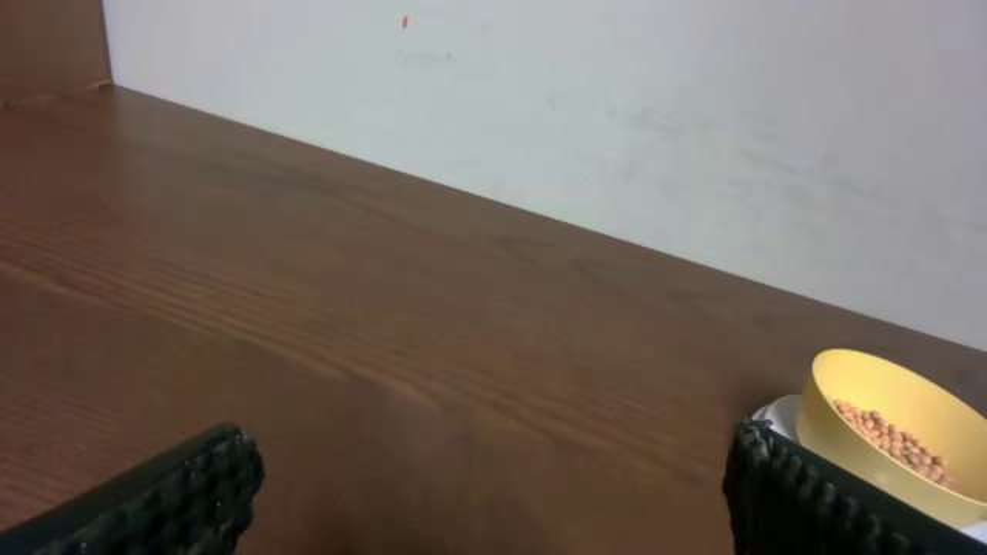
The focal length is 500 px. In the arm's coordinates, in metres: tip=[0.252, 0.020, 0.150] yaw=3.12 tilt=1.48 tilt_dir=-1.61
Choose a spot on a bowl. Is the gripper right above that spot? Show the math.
Bowl: pixel (855, 376)
Spot straight below the gripper: below the picture
Error right in the picture ≈ 0.281 m
Error up in the picture ≈ 0.195 m
Picture right, in the arm's axes = (cos(yaw), sin(yaw)) = (cos(3.12), sin(3.12)) = (-1.000, 0.022)
Picture up, in the arm's axes = (-sin(yaw), cos(yaw)) = (-0.022, -1.000)
Move = error right * picture right + error up * picture up = 0.281 * (-1.000, 0.022) + 0.195 * (-0.022, -1.000) = (-0.285, -0.189) m
New position = tip + move = (0.252, 0.020) + (-0.285, -0.189) = (-0.033, -0.169) m
Length of the move = sqrt((-0.285)^2 + (-0.189)^2) = 0.342 m
Lined up (within 0.02 m)? 0.342 >= 0.02, so no
